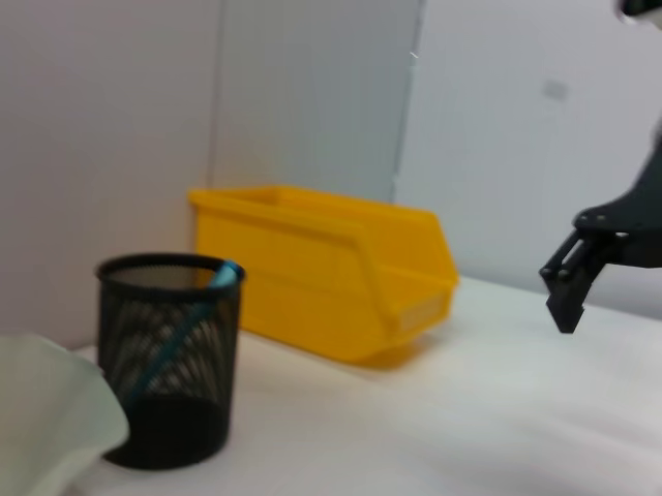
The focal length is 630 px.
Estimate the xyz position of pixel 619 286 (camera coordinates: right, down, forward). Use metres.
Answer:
(0.372, 0.045, 0.802)

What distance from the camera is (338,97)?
74.5 centimetres

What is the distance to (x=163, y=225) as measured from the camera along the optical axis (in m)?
0.55

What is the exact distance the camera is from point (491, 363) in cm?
55.5

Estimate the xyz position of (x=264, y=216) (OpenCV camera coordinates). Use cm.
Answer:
(-4.9, -2.9, 52.0)

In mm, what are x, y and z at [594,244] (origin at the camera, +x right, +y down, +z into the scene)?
(130, -3, 306)

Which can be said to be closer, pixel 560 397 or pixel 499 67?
pixel 560 397

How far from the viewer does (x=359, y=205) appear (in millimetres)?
617

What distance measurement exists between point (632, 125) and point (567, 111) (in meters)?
0.08

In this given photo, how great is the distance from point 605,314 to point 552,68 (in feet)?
1.03

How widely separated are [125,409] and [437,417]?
21.4 centimetres

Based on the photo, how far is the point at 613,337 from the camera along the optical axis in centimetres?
66.5

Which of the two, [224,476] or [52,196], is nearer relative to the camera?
[224,476]

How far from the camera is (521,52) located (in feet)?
2.69

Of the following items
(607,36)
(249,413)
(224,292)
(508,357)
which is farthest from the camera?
(607,36)

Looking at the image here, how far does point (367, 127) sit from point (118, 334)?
21.92 inches

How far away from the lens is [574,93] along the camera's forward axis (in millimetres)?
795

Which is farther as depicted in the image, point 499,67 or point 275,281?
point 499,67

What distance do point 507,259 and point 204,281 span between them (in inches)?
22.52

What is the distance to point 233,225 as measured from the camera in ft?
1.78

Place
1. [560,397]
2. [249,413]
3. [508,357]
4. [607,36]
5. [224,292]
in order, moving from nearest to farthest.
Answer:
[224,292] < [249,413] < [560,397] < [508,357] < [607,36]

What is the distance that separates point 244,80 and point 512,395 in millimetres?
366

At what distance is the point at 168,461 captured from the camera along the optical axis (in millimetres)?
344
